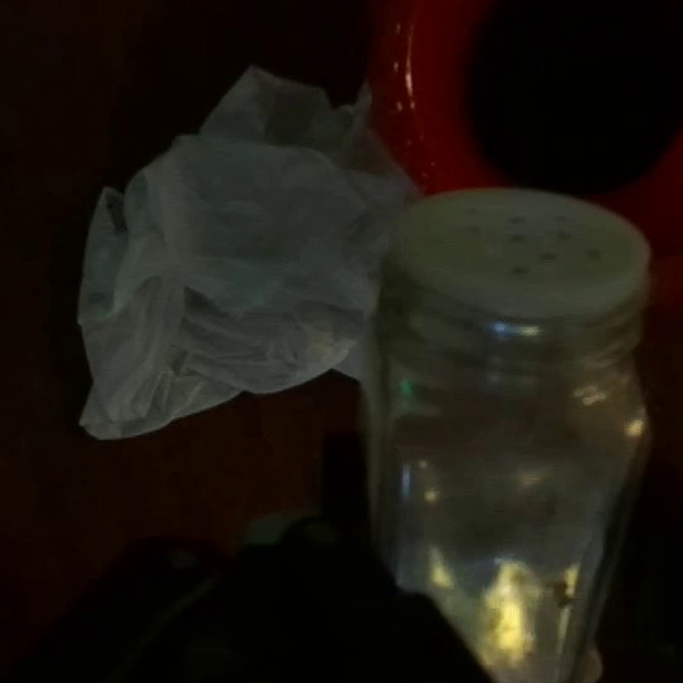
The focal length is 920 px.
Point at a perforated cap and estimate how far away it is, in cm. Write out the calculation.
Location: (530, 253)
Edge pixels: (393, 245), (648, 261)
Apparent size = sqrt((648 - 393)**2 + (261 - 245)**2) = 256 px
Physical size ~ 4.0 cm
Depth = focal length * physical size / apparent size = 920 * 4.0 / 256 = 14.4 cm
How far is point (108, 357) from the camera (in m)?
0.353
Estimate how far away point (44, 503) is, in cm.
37.9
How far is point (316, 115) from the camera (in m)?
0.332
